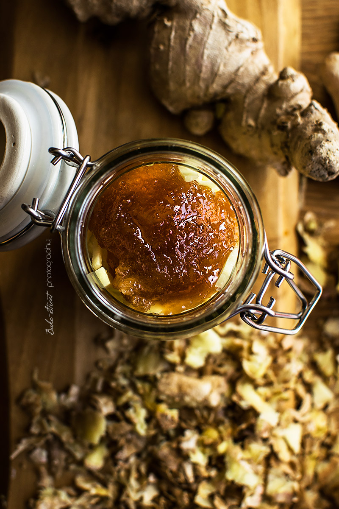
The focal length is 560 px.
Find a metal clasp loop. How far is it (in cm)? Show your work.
Position in the image: (283, 273)
Edge pixels: (265, 330), (293, 255)
Apparent size = √((293 - 265)² + (330 - 255)²) = 80 px
Actual size ≈ 2.7 cm
Depth = focal length · actual size / apparent size = 560 · 2.7 / 80 = 18.9 cm
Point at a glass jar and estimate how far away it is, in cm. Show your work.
Position in the image: (237, 271)
Edge pixels: (71, 196), (311, 308)
Apparent size = √((311 - 71)² + (308 - 196)²) = 265 px
Actual size ≈ 8.8 cm
Depth = focal length · actual size / apparent size = 560 · 8.8 / 265 = 18.6 cm
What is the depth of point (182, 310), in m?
0.185
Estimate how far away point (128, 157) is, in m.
0.186
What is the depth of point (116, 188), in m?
0.183
